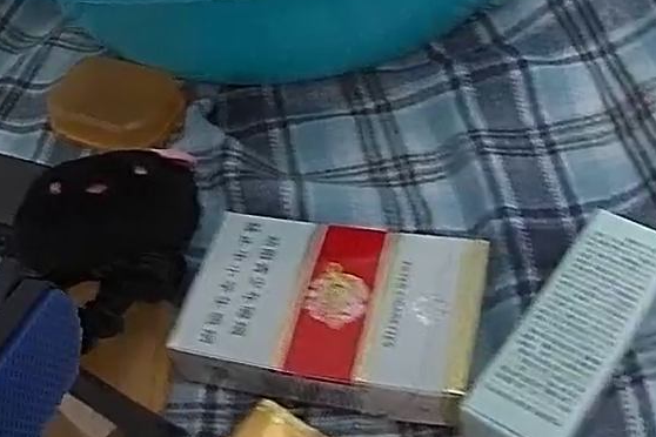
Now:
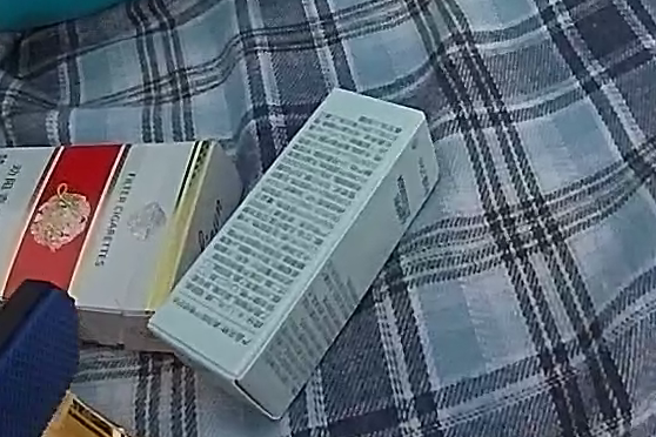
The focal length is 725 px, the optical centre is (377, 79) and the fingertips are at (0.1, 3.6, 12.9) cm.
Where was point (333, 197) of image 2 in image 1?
[617, 307]
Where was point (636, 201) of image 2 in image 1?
out of view
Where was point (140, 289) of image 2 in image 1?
[432, 371]
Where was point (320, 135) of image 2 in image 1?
[597, 252]
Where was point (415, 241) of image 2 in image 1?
[647, 342]
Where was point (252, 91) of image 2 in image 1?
[490, 191]
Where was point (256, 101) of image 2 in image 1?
[497, 202]
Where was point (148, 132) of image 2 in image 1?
[390, 216]
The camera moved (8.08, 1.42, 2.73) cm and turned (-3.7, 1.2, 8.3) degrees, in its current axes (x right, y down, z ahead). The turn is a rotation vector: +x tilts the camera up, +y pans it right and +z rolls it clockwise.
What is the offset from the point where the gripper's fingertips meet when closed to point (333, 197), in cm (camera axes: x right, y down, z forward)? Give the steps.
Match in image 1: (617, 307)
Lens distortion: too large to triangulate
Depth ~ 16.6 cm
Right of the camera = (x - centre x) * depth / focal length = (333 - 377) * 16.6 / 725 = -1.0 cm
Down from the camera = (y - centre y) * depth / focal length = (197 - 79) * 16.6 / 725 = 2.7 cm
Offset = (right, down, depth) - fingertips = (-1.0, 2.7, 16.6) - (0.1, 3.6, 12.9) = (-1.1, -0.9, 3.7) cm
Between the fingers? no
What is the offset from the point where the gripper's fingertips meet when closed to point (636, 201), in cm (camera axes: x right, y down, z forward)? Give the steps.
Match in image 1: out of view, so can't triangulate
Depth ~ 18.0 cm
Right of the camera ~ 6.8 cm
Down from the camera ~ 3.2 cm
Offset = (right, down, depth) - fingertips = (6.8, 3.2, 18.0) - (0.1, 3.6, 12.9) = (6.7, -0.4, 5.1) cm
Between the fingers? no
